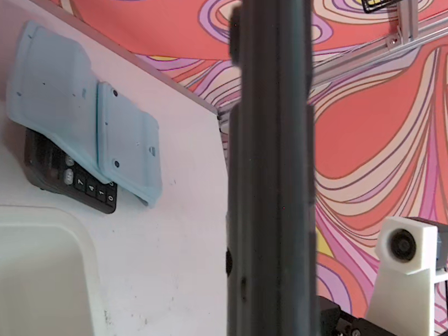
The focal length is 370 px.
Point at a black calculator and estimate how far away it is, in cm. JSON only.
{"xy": [55, 174], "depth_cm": 38.7}
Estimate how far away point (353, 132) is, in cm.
80.6
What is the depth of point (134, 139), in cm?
48.2
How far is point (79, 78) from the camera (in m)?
0.40
